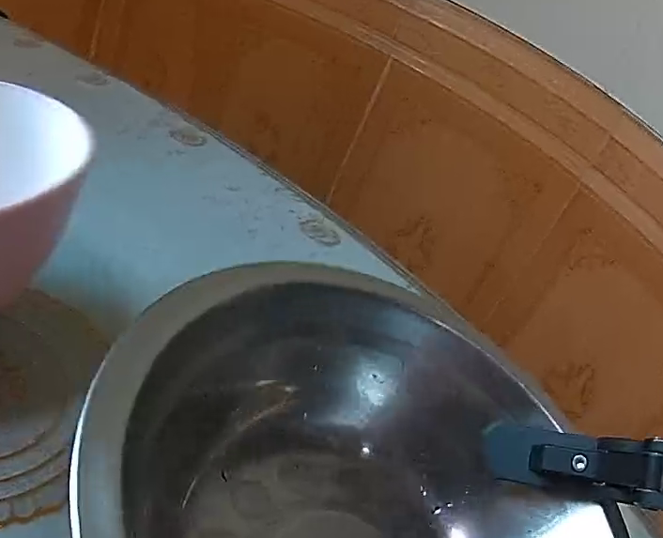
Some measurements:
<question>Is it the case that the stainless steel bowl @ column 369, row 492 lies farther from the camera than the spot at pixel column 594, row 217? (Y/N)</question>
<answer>N</answer>
